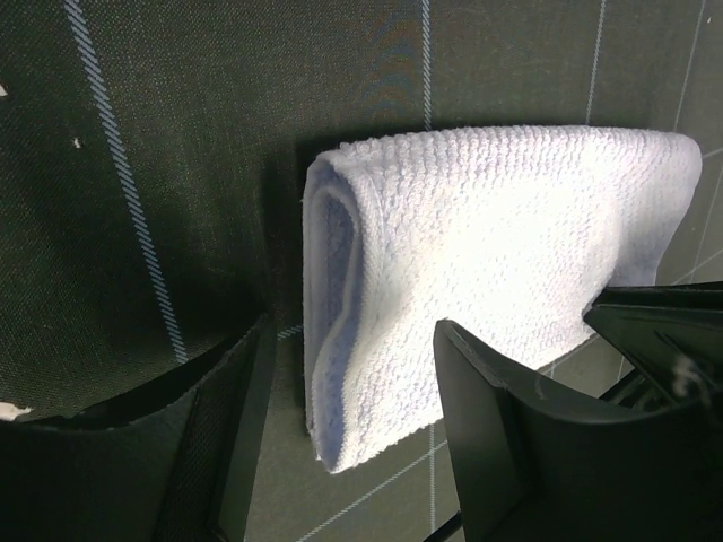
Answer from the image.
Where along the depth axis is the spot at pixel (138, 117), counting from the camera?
About 4.4 inches from the camera.
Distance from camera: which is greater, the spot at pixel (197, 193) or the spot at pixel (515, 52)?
The spot at pixel (515, 52) is deeper.
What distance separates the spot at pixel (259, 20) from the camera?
About 4.7 inches from the camera.
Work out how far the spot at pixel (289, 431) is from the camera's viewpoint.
That's 6.9 inches.
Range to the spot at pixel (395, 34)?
Its depth is about 5.7 inches.
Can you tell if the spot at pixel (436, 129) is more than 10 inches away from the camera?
nope
